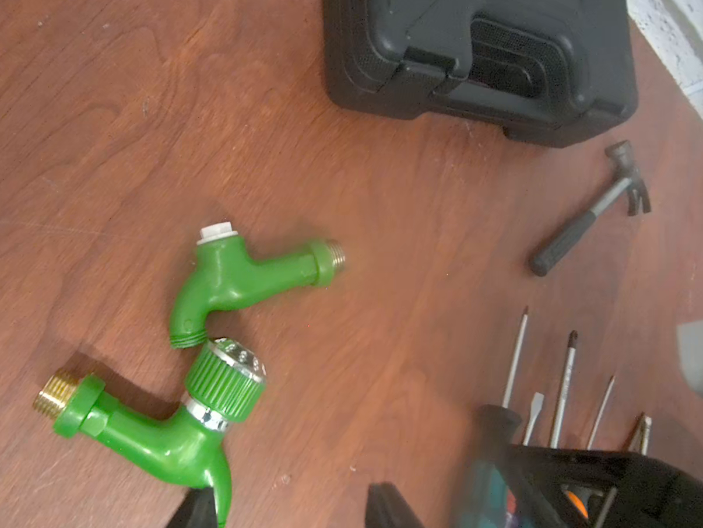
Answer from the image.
**Question:** How far ahead of the fingertips is the hammer located at 592,213, measured along the gripper's pointing direction? I need it in cm. Roughly is fine. Return JSON.
**Answer:** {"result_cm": 26}

**Question:** How far forward must the end effector still travel before its fingertips draw even with the black tool case located at 470,7? I need it in cm. Roughly is fine. Return JSON.
**Answer:** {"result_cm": 21}

**Question:** how do i move the hand so it points straight at the black tool case located at 470,7, left/right and up/down
I need it in cm. Roughly is fine. Return JSON. Positive means right and down.
**Answer:** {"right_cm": 10, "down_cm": -11}

**Question:** Measure the sideways offset of the hammer located at 592,213 from the jaws. I need it in cm. Roughly is fine. Return JSON. Use signs: + is right.
**Answer:** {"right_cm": 26}

